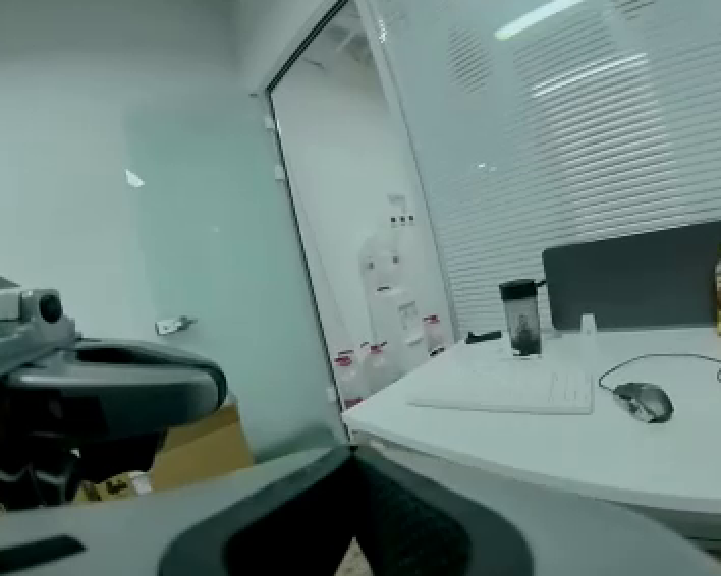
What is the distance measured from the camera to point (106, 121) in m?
1.375

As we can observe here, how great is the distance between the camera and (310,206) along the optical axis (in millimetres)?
2292

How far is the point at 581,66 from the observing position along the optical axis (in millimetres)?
637

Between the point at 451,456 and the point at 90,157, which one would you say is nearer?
the point at 451,456

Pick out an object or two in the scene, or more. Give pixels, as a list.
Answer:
- mouse (642, 401)

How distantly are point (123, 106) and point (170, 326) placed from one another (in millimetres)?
1387

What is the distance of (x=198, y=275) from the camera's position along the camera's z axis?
1573 mm

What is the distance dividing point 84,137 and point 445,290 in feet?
6.935

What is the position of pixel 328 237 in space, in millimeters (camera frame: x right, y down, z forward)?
(-245, -398, 2362)

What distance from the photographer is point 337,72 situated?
2.618 m

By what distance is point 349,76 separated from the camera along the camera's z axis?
2688 mm

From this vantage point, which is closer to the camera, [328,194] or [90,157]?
[90,157]

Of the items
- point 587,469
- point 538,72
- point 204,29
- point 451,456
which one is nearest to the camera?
point 587,469

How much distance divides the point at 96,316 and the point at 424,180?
5.718ft

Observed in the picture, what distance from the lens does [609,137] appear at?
641 millimetres

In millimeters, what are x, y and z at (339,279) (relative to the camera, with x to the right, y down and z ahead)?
(-166, -64, 2373)

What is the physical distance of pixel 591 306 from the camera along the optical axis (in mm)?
732

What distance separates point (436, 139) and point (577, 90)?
48.4 cm
